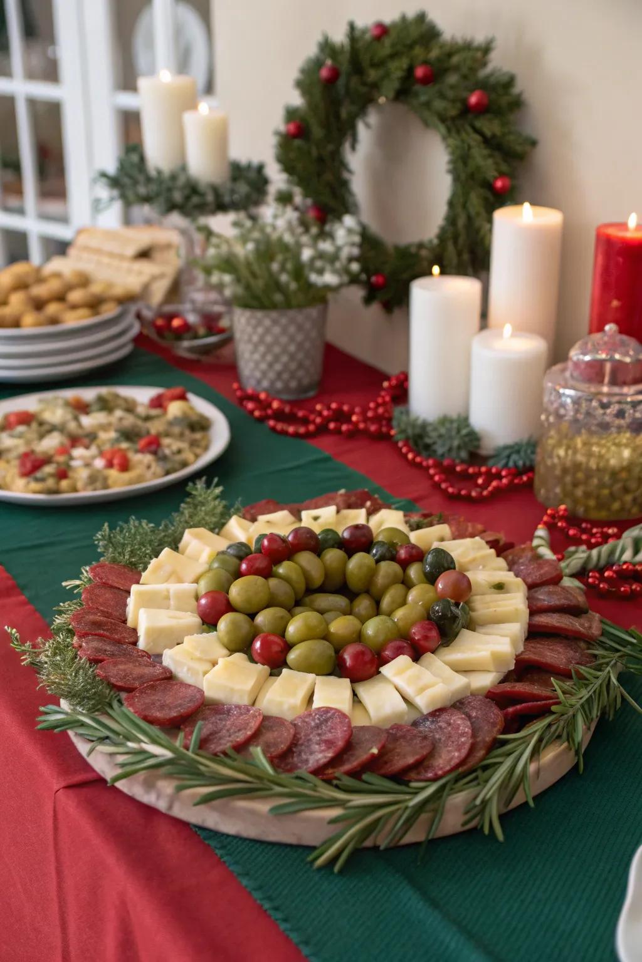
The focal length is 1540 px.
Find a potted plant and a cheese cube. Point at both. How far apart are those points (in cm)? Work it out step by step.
Potted plant: pixel (282, 290), depth ≈ 171.0 cm
Cheese cube: pixel (160, 599), depth ≈ 119.6 cm
Gap across the image ≈ 31.4 cm
Depth gap = 171.0 - 119.6 = 51.4 cm
Straight-line distance = √(gap across the image² + depth gap²) = √(31.4² + 51.4²) = 60.2 cm
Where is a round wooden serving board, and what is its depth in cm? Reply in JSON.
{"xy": [304, 820], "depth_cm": 103.3}
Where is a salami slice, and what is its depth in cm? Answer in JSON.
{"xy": [223, 726], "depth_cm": 108.0}
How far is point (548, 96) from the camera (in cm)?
157.4
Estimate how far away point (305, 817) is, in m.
1.03
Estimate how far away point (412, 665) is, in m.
1.11
